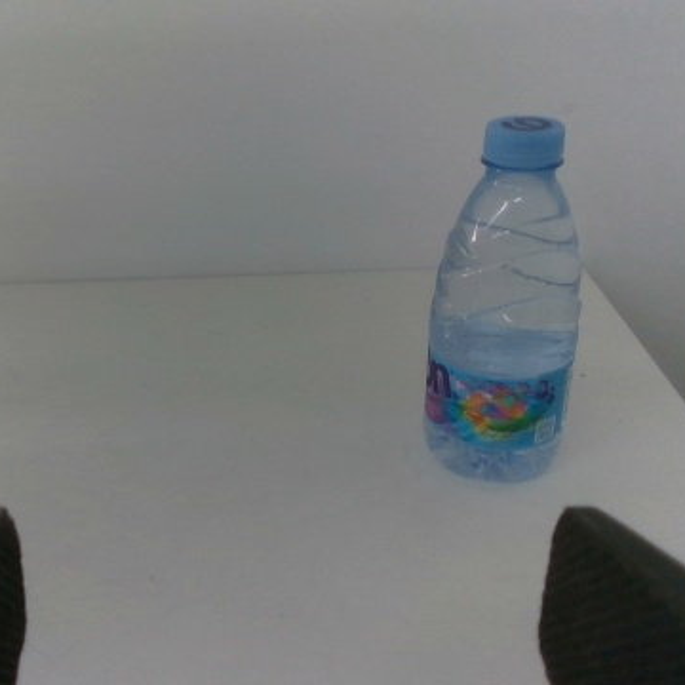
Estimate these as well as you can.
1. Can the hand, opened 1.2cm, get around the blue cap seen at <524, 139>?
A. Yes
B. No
B. No
